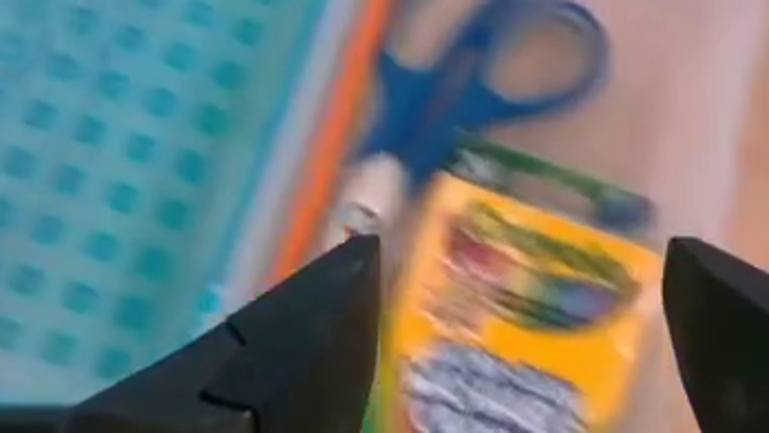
Compute the distance along the gripper's forward axis from the finger tips to the blue-handled scissors at <485, 47>. Report lengths in mm. Roughly is fine. 154 mm.
Is the gripper to the left of the orange pencil at <334, 111> in the image? No.
Relative to the gripper's current aim, how far over and up or down is the blue-handled scissors at <485, 47> (mm)? Roughly is fine. Left: 1 mm, up: 5 mm.
Estimate how much forward motion is left before the fingertips draw even with the orange pencil at <334, 111>. Report lengths in mm. Roughly is fine. 134 mm.
How far are the pincers' tips from the yellow-green crayon box at <504, 356> (mm)? Roughly is fine. 103 mm.
